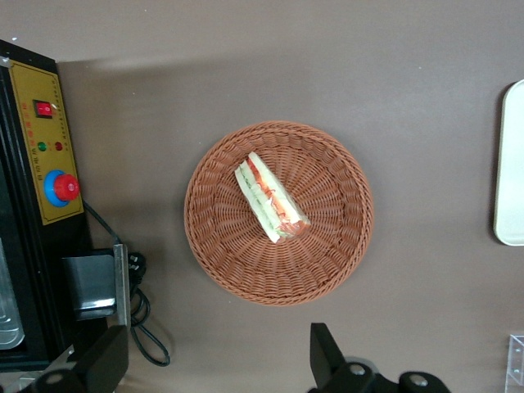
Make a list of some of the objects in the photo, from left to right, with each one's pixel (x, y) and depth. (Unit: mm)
wrapped sandwich: [278, 215]; 422 mm
brown wicker basket: [327, 183]; 517 mm

